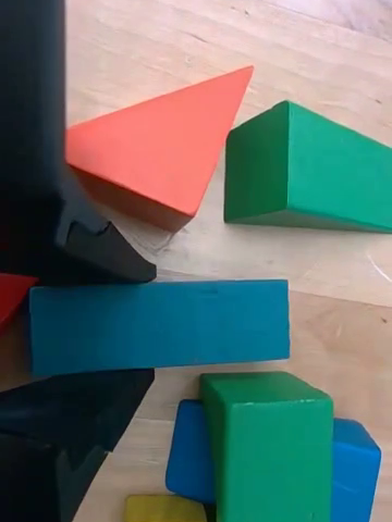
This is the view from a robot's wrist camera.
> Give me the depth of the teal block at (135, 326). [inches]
About 3.6 inches.
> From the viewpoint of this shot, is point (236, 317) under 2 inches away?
no
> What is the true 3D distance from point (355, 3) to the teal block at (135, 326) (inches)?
Around 5.1 inches, point to point.
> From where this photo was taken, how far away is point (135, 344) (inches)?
Around 3.6 inches.
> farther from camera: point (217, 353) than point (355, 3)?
no
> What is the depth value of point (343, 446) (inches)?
Around 3.7 inches.
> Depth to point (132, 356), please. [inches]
I'd estimate 3.6 inches.
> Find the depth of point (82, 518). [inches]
Roughly 3.9 inches.
